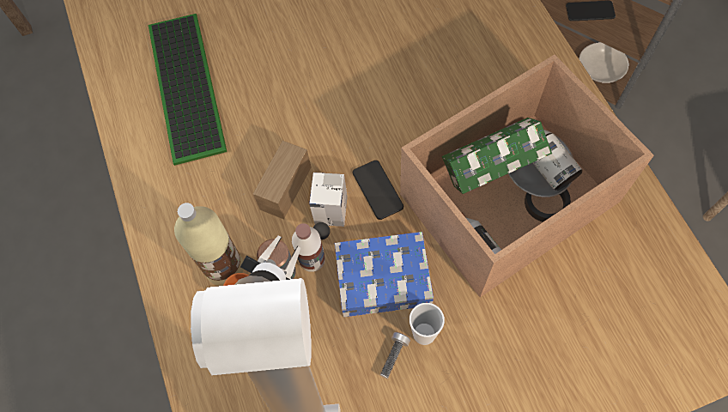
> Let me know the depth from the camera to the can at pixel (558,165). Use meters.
The camera is 1.45 m from the can at pixel (558,165).
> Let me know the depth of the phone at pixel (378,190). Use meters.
The camera is 1.56 m from the phone at pixel (378,190).
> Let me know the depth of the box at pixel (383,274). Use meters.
The camera is 1.42 m from the box at pixel (383,274).
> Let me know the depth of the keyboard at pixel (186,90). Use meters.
The camera is 1.69 m from the keyboard at pixel (186,90).
